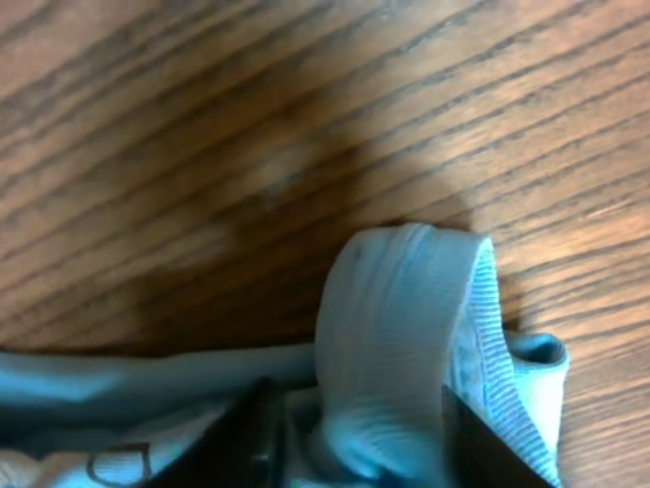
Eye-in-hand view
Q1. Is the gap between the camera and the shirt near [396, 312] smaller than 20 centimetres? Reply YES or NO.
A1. YES.

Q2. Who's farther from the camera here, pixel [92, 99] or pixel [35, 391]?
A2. Pixel [35, 391] is further away.

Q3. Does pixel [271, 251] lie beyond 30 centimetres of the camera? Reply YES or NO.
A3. NO.

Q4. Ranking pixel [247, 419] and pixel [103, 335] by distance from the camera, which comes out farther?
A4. That would be pixel [103, 335].

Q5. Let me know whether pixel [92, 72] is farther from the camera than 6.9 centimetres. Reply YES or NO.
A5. YES.

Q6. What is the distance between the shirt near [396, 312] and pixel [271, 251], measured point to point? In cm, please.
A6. Estimated: 4.3 centimetres.

